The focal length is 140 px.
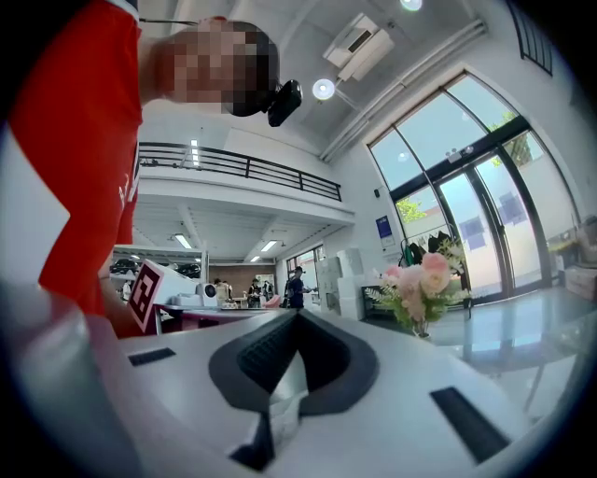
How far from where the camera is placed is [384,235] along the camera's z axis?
279.2cm

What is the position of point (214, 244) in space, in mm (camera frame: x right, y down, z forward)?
(-2926, 147, 4408)

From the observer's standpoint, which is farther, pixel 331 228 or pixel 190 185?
pixel 331 228

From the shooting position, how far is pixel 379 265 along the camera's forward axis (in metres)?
2.847

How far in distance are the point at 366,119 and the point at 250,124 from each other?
3.262 meters

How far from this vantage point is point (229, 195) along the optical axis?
2073mm

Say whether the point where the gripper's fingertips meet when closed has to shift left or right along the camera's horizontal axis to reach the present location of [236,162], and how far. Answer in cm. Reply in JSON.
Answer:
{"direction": "left", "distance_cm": 131.9}

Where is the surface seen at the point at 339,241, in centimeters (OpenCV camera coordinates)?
(116.1, 4.3, 397.8)

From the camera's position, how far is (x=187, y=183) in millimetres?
1765

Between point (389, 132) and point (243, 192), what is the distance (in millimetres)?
4043

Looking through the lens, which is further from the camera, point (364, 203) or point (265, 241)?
point (265, 241)

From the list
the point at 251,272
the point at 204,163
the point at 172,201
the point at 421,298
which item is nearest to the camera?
the point at 421,298

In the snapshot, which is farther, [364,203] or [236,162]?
[364,203]

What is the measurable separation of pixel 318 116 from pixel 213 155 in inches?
138.60

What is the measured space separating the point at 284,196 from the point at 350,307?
277.4 centimetres

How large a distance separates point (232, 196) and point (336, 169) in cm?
347.8

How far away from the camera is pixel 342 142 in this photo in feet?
11.688

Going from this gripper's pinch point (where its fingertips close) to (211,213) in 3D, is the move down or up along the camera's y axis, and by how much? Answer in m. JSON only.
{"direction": "up", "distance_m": 0.644}

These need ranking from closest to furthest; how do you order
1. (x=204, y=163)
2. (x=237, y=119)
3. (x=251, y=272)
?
(x=204, y=163)
(x=237, y=119)
(x=251, y=272)

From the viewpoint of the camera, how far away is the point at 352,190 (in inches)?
142.85

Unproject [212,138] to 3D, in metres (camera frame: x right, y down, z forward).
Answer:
(-3.130, -3.654, 3.938)

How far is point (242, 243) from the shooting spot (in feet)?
15.397

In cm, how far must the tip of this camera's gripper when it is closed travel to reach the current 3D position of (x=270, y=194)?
257.8

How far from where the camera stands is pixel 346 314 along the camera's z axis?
2.976 m

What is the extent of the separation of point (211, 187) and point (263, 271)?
17.073 ft

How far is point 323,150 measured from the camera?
4.202 metres

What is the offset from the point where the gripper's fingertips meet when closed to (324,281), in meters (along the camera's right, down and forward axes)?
(0.718, 1.125, 3.740)
